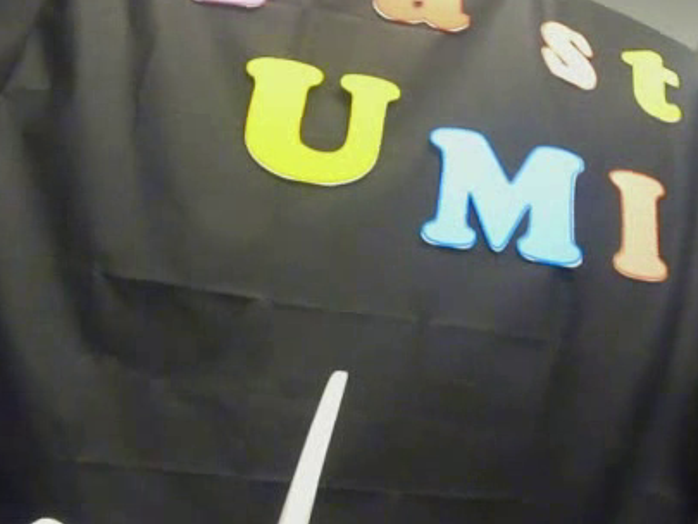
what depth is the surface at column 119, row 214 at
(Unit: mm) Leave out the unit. 1005
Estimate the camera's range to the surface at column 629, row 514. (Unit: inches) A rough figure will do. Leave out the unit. 44
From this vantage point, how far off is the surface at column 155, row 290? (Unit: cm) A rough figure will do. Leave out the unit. 101
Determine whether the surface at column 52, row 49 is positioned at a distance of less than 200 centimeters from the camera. Yes
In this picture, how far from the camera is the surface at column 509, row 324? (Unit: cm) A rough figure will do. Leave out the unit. 115
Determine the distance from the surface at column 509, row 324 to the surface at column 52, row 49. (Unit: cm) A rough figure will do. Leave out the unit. 117
